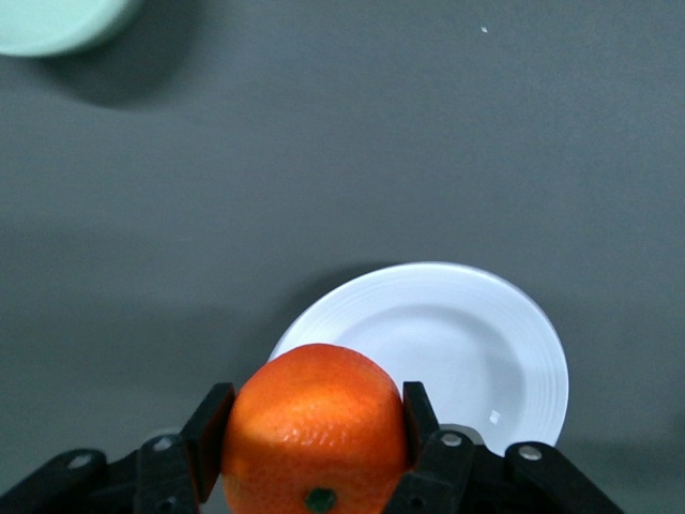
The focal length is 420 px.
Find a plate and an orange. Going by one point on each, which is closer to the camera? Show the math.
Plate: pixel (445, 326), depth ≈ 29.7 cm
Orange: pixel (315, 439), depth ≈ 12.0 cm
Depths: 12.0 < 29.7
Closer to the camera: orange
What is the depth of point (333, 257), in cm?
29.8
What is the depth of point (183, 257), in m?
0.29
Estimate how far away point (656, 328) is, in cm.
32.8
